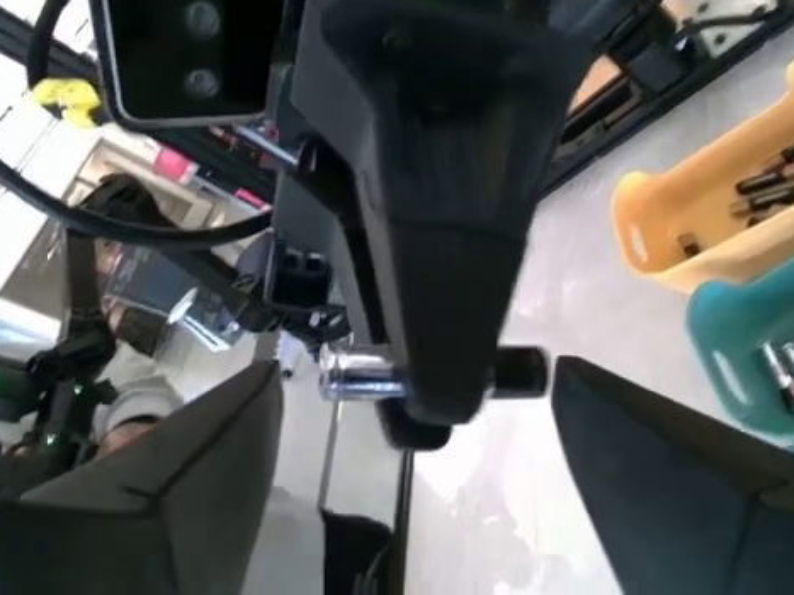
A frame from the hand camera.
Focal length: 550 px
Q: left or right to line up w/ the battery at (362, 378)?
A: left
